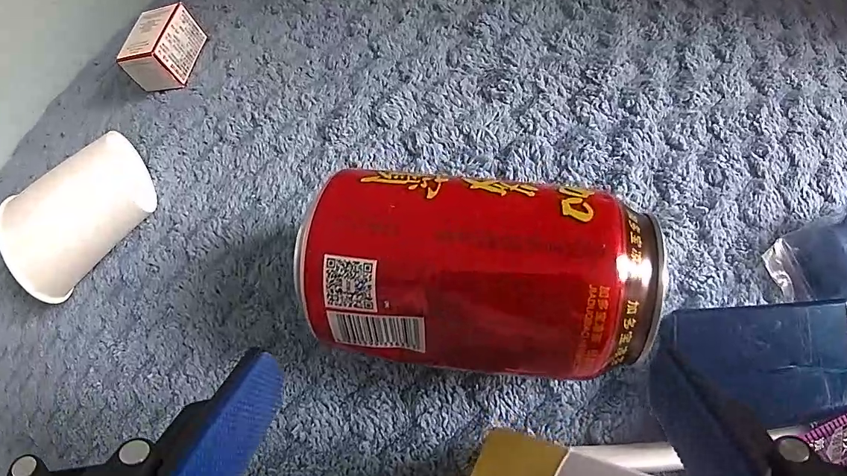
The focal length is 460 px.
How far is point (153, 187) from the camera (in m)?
0.235
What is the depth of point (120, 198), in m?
0.204
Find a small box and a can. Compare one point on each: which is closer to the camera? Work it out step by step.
Small box: pixel (158, 54), depth ≈ 22.9 cm
Can: pixel (435, 270), depth ≈ 13.4 cm
Compare the depths: 13.4 < 22.9
Closer to the camera: can
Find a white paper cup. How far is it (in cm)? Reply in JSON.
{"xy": [80, 216], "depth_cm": 18.8}
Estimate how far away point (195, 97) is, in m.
0.257
